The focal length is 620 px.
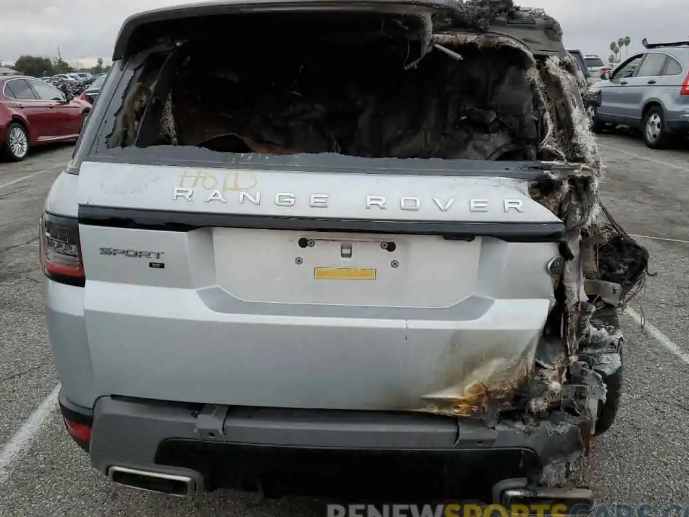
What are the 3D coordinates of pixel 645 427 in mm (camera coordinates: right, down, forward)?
(1463, 818, 3061)

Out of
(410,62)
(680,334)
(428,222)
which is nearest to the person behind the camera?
(428,222)

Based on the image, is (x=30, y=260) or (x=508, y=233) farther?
(x=30, y=260)

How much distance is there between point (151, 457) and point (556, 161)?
1.63m

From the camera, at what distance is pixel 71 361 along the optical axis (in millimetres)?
2009

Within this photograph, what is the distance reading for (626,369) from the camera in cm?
359

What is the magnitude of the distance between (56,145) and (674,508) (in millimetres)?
14550

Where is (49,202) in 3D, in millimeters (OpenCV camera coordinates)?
(-978, -186, 2043)

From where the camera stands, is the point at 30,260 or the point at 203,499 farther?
the point at 30,260

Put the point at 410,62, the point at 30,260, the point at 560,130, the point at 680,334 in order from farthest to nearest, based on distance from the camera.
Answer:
the point at 30,260
the point at 680,334
the point at 410,62
the point at 560,130

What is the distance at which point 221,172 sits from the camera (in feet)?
6.22

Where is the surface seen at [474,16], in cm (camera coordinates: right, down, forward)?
(47, -88, 223)

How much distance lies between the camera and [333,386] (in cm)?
190

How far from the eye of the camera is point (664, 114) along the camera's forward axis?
11227 mm

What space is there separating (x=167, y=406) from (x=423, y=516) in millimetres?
1096

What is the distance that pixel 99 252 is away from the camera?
1.91 meters

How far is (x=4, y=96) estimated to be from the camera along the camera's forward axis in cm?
1157

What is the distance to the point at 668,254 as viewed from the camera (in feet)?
18.5

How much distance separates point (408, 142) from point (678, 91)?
9535 millimetres

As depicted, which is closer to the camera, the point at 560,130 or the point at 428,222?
the point at 428,222

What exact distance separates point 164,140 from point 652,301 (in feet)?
12.1

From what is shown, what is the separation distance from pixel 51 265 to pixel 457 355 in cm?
134

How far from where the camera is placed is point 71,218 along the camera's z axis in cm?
195
